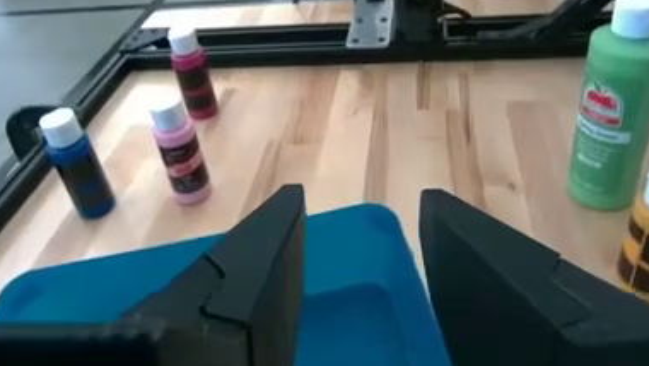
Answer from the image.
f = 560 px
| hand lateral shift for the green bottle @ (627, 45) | right by 0.19 metres |
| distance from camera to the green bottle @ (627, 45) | 0.35 metres |
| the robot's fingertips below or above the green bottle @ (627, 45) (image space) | below |
